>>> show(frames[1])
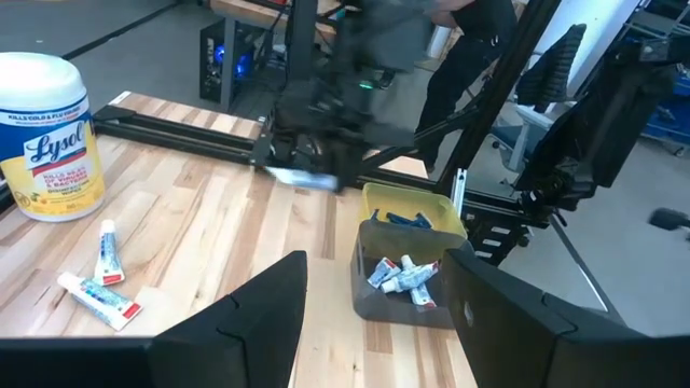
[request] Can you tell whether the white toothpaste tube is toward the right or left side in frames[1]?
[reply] left
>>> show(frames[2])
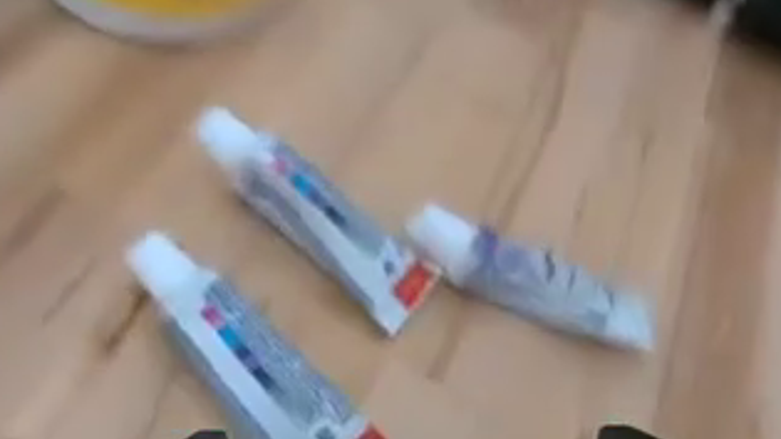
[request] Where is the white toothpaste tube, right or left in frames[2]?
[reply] right
